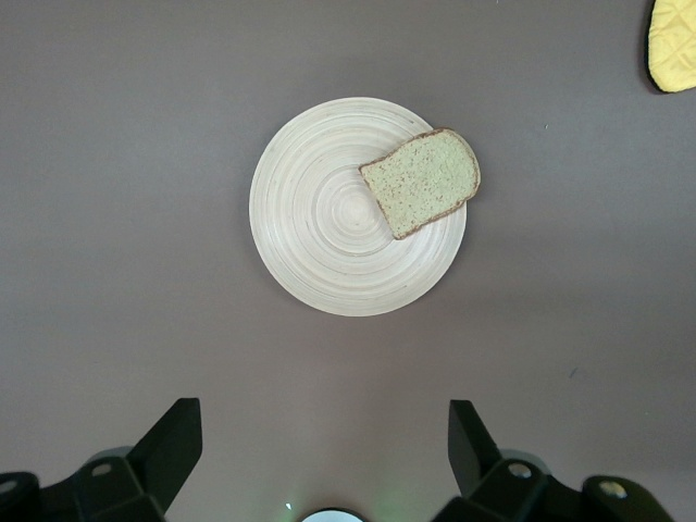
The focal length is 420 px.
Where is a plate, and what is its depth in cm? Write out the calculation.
Location: (324, 241)
Endpoints: (309, 109), (396, 308)
Size in the image = √((396 − 309)² + (308 − 109)²) = 217 px
Physical size ≈ 30.5 cm
Distance from the camera = focal length × physical size ÷ size in the image = 420 × 30.5 ÷ 217 = 59.0 cm
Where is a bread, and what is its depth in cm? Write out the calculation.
Location: (426, 178)
Endpoints: (379, 204), (473, 152)
Size in the image = √((473 − 379)² + (204 − 152)²) = 107 px
Physical size ≈ 14.3 cm
Distance from the camera = focal length × physical size ÷ size in the image = 420 × 14.3 ÷ 107 = 56.1 cm
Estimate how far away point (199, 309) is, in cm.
66.2
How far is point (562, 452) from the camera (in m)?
0.69
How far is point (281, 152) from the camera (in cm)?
58.5
